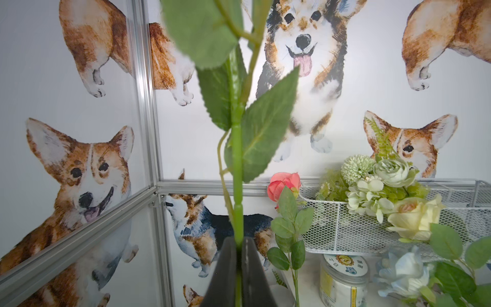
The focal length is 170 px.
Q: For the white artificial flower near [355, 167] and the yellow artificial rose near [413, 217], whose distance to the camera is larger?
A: white artificial flower
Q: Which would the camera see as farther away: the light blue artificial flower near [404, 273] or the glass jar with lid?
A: glass jar with lid
